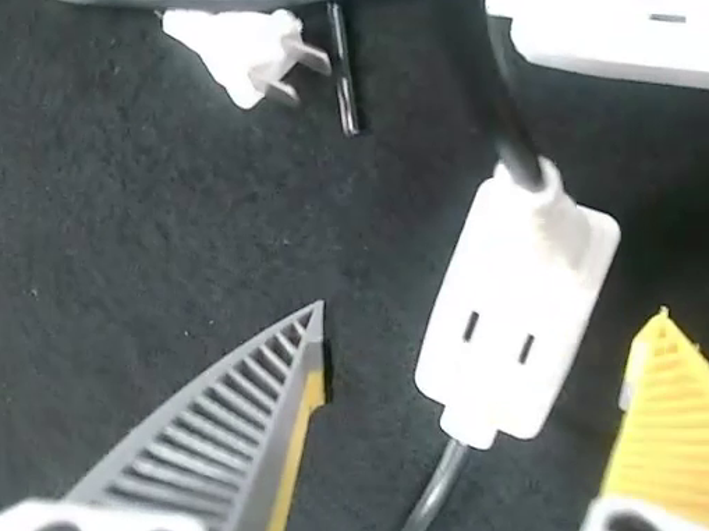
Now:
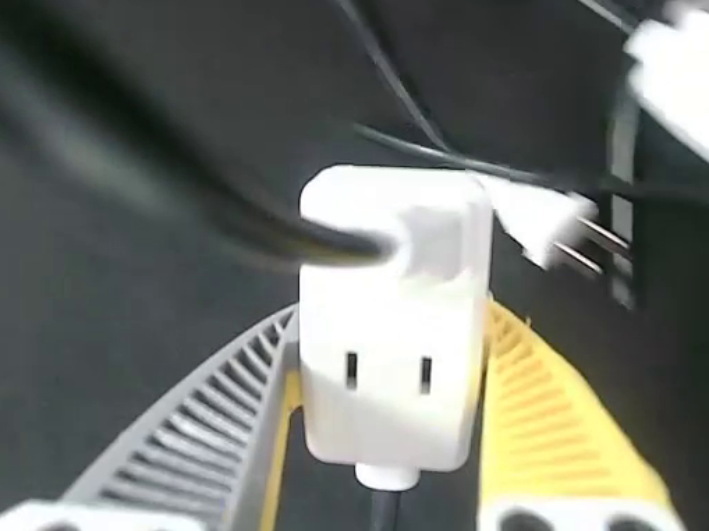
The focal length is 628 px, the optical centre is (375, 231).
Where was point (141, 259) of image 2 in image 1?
out of view
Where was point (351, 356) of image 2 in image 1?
moved
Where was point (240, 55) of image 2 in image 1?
out of view
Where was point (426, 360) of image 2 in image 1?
moved
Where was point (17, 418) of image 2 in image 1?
out of view
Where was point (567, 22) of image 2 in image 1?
out of view
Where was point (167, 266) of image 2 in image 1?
out of view
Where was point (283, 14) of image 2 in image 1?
out of view
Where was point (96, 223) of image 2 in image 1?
out of view
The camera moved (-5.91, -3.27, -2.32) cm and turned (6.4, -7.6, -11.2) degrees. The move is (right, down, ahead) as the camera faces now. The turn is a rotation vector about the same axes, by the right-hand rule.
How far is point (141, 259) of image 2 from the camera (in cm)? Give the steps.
In image 1: out of view, so can't triangulate
Estimated depth: about 31.2 cm
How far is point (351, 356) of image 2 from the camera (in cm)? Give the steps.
In image 1: it moved, so can't triangulate
Estimated depth: about 11.4 cm
